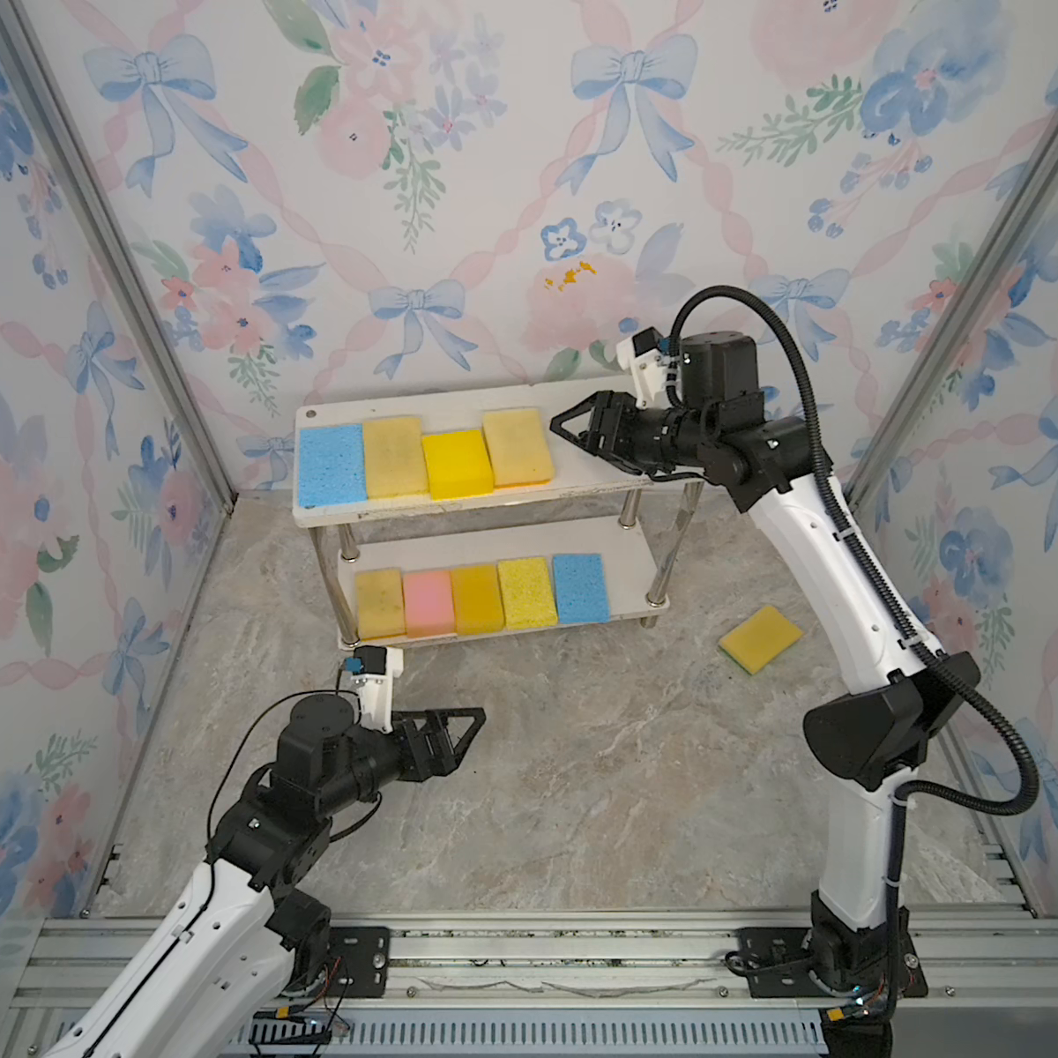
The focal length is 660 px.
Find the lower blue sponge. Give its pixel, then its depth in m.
(331, 458), 0.766 m
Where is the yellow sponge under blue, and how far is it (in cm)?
(394, 448), 76.8 cm
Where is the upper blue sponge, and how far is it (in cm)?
(579, 577), 101.5 cm
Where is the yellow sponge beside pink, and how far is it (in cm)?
(528, 600), 98.6 cm
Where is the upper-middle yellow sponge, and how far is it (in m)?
(380, 594), 0.985 m
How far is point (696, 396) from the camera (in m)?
0.616
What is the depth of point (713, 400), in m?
0.606
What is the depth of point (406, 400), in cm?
85.9
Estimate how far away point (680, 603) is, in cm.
108.1
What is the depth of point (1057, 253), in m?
0.825
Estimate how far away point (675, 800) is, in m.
0.879
